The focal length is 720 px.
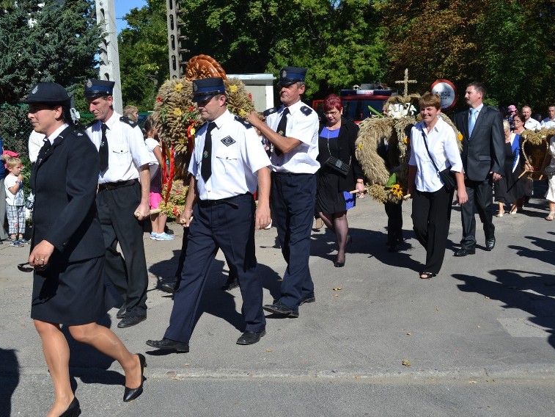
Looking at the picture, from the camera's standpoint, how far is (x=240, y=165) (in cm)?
547

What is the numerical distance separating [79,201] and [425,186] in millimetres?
4621

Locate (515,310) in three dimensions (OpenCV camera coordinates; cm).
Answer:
(215, 92, 656)

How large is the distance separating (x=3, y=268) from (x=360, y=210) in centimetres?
656

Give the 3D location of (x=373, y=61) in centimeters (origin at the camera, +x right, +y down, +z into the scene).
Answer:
(515, -789, 3887)

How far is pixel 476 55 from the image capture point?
21.7m

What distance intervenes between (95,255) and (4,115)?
8.12 meters

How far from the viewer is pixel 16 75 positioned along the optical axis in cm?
1156

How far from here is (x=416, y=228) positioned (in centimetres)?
797

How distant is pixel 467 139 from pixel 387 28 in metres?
22.1

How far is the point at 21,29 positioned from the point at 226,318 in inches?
289

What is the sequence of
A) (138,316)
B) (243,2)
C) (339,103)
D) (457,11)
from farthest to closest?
(243,2), (457,11), (339,103), (138,316)

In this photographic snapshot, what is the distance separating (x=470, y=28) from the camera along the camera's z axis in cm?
2268

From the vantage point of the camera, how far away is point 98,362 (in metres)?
5.39

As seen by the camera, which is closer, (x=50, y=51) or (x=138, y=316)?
(x=138, y=316)

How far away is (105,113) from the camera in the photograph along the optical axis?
6.11 m

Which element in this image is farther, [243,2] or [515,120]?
[243,2]

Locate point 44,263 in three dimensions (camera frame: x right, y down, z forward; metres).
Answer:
(-1.28, 0.30, 3.95)

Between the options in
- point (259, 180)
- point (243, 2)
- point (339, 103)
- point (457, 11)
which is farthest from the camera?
point (243, 2)

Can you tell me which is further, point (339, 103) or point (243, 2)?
point (243, 2)

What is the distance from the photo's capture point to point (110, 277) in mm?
6425

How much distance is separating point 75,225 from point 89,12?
433 inches

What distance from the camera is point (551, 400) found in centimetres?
464
